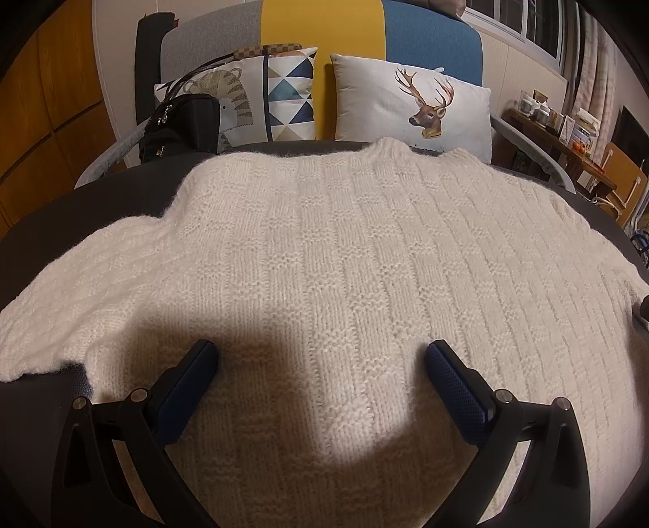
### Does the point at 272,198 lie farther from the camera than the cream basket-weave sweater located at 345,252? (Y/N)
Y

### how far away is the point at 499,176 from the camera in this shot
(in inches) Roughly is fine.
8 in

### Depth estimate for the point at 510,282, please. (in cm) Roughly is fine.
13 cm

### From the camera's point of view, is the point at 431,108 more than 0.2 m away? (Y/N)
Y

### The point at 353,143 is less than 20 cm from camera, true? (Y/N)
N

